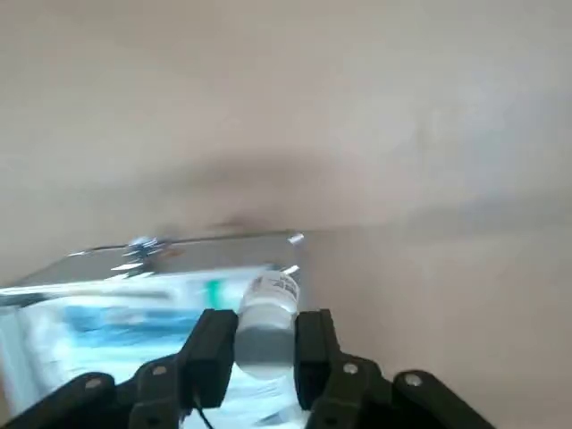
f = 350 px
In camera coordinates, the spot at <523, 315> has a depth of 36 centimetres.
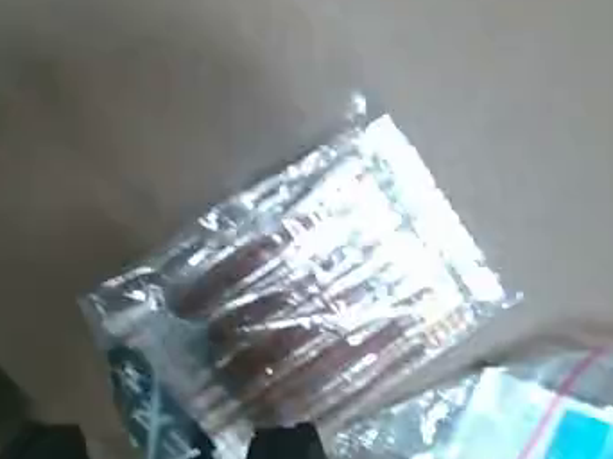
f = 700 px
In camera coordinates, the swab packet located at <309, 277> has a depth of 19 centimetres.
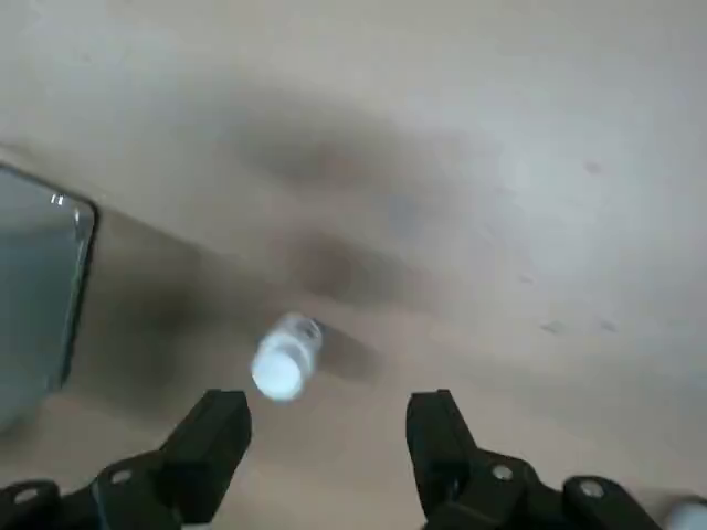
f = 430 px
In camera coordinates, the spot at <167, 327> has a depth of 32 centimetres.
